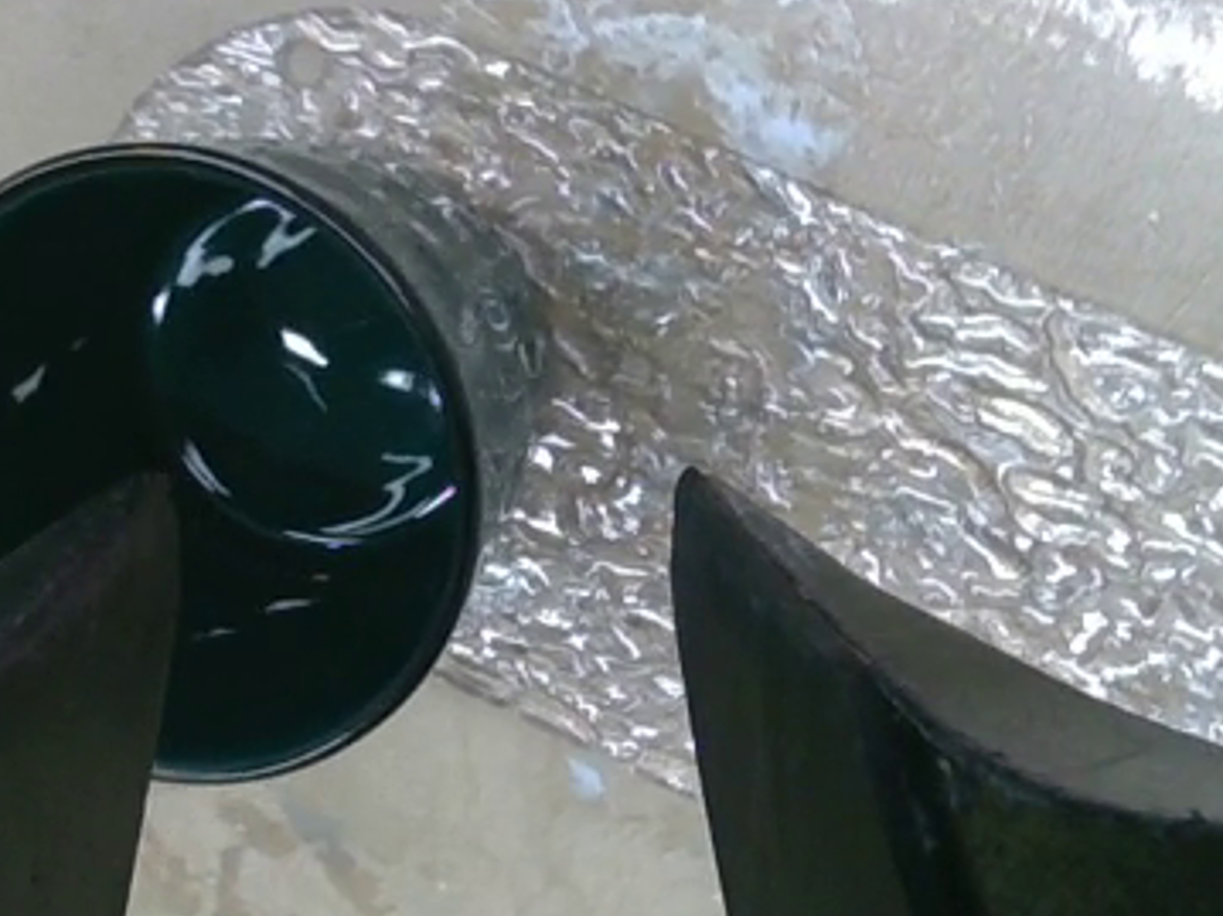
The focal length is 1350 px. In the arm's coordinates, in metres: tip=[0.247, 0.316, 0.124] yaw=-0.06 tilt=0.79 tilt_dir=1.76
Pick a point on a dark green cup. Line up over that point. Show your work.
Dark green cup: at (287, 332)
Going straight down, the gripper lands at: (465, 464)
Gap right in the image ~ -0.049 m
Gap up in the image ~ 0.008 m
Image right, in the arm's axes = (cos(yaw), sin(yaw)) = (cos(-0.06), sin(-0.06)) = (0.998, -0.060)
Image up, in the arm's axes = (-sin(yaw), cos(yaw)) = (0.060, 0.998)
Move = gap right * image right + gap up * image up = -0.049 * (0.998, -0.060) + 0.008 * (0.060, 0.998) = (-0.048, 0.011) m
Goal = tip + move = (0.247, 0.316) + (-0.048, 0.011) = (0.199, 0.327) m
Distance to move = sqrt((-0.048)**2 + 0.011**2) = 0.049 m
Already lined up (within 0.02 m)? 0.049 >= 0.02, so no
